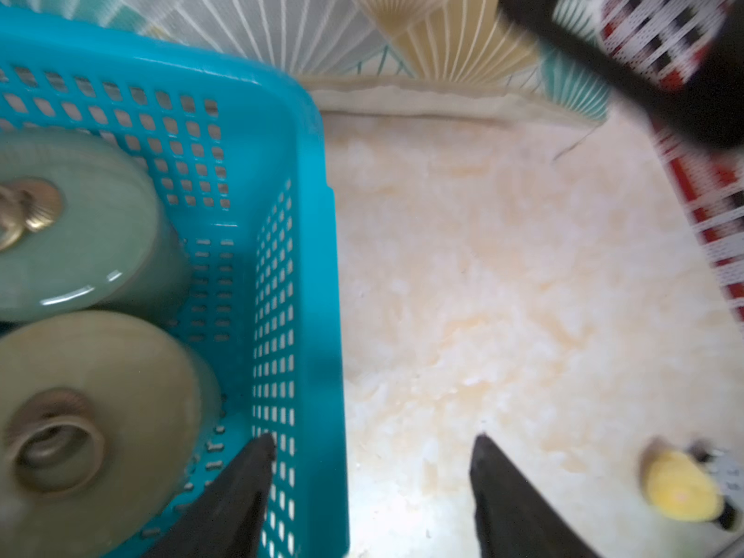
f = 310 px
Is the basket at x=215, y=122 closer to the image's right edge than to its left edge?
[A] no [B] yes
Answer:
A
If the goal is to get the green canister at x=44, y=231 nearer the photo's vertical midline, should I tap its right or left side?
[A] left [B] right
Answer:
A
Which side edge of the image, left or right, would the basket at x=215, y=122 reach if pushed sideways along the longest route out?
[A] left [B] right
Answer:
B
